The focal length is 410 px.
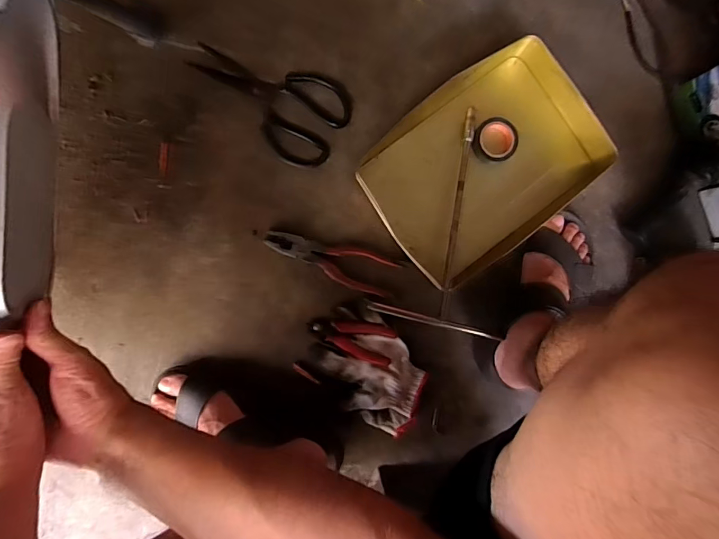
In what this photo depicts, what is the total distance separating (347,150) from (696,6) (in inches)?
21.74

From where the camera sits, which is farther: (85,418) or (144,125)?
(144,125)

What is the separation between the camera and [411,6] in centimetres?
56.9

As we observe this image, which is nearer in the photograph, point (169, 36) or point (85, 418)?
point (85, 418)

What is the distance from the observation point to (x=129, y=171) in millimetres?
570

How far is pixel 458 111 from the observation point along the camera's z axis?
0.566m

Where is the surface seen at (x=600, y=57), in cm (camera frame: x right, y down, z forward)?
(35.7, -31.2, 58.7)

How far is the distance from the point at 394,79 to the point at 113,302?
48.6 centimetres

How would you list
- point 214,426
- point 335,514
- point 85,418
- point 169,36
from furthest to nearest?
1. point 169,36
2. point 214,426
3. point 85,418
4. point 335,514

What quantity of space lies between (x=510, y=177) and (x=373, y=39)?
0.904ft

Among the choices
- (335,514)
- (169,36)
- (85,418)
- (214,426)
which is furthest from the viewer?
(169,36)

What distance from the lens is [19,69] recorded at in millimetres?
316

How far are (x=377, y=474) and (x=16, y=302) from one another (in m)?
0.466

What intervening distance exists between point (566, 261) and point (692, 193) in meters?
0.226

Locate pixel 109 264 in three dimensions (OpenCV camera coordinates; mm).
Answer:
(-328, -6, 571)

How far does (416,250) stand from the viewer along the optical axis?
58.4 centimetres

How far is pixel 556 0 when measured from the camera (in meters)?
0.593

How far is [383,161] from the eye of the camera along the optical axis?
1.878 feet

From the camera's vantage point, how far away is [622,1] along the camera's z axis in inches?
23.17

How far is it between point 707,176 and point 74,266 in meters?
0.868

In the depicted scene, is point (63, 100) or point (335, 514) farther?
point (63, 100)

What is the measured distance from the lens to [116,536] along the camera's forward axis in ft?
1.884

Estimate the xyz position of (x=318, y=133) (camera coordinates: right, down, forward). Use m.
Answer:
(-0.054, -0.186, 0.571)
